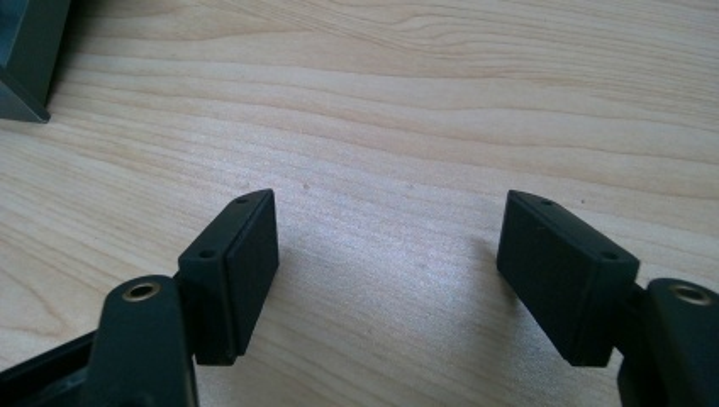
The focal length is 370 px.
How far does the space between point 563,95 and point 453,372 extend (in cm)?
11.4

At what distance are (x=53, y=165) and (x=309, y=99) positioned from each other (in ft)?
0.304

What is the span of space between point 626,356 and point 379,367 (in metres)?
0.058

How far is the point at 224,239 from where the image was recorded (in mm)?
71

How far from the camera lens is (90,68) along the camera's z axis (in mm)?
147

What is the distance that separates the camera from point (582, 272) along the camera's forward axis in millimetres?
67

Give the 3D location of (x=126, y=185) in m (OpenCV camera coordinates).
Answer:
(-0.079, -0.006, 0.124)

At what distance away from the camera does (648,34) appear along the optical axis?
16.1cm

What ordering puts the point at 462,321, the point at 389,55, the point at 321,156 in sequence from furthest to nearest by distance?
the point at 389,55, the point at 321,156, the point at 462,321

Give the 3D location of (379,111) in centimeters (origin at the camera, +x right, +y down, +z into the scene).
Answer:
(0.8, -3.5, 14.0)

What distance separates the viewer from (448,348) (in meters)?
0.102

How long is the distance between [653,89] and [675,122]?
0.057 feet

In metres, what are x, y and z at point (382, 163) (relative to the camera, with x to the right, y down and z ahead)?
(0.008, -0.014, 0.130)

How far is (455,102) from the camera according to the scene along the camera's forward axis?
143 mm

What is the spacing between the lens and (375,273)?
0.368ft

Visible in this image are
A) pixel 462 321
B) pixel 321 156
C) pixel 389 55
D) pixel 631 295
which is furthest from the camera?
pixel 389 55

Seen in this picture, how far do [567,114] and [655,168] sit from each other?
35 millimetres

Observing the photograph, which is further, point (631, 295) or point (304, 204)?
point (304, 204)

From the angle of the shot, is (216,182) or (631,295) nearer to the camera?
(631,295)

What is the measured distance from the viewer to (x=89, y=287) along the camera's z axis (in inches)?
4.28

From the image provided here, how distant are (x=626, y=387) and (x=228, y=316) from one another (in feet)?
0.235

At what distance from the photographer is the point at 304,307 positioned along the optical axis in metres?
0.107

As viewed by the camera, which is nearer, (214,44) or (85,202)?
(85,202)
